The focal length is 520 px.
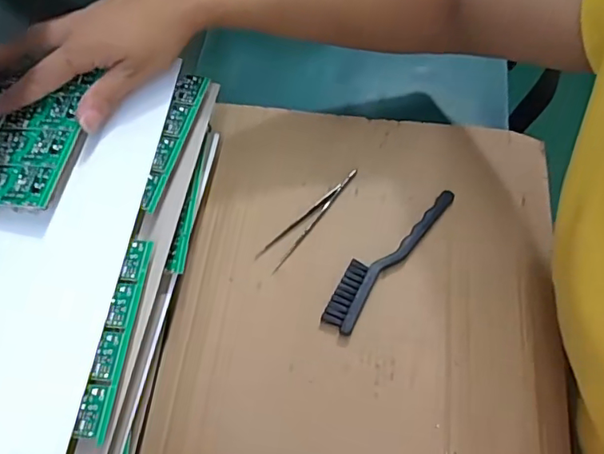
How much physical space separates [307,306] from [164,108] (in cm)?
20.8

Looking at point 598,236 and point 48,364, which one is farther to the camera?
point 48,364

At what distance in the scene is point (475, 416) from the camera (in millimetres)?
419

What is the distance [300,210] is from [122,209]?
0.160m

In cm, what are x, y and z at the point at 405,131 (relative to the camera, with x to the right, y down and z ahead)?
(10.5, -9.7, 53.3)

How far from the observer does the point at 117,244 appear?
1.387 feet

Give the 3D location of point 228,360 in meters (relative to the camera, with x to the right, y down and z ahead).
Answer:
(-0.061, 0.110, 0.430)

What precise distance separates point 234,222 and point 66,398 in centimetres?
20.6

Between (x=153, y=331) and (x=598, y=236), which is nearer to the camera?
(x=598, y=236)

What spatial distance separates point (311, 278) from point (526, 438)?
0.213 m

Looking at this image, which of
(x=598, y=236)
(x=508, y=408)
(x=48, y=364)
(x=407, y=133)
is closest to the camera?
(x=598, y=236)

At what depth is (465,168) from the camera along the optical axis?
513 millimetres

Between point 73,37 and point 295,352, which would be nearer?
point 73,37

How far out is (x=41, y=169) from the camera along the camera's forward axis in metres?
0.381

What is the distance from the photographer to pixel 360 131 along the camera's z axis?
20.98 inches

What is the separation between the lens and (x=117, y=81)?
40.3 centimetres

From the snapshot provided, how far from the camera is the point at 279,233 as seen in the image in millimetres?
486

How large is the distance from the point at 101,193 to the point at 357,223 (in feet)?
0.741

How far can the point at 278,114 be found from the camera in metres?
0.545

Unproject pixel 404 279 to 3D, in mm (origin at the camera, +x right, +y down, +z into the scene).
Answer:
(91, 46, 463)

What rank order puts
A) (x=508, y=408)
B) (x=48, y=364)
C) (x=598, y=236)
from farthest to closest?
(x=508, y=408) → (x=48, y=364) → (x=598, y=236)

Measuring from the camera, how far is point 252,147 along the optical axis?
0.537m

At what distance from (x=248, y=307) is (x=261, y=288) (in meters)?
0.021
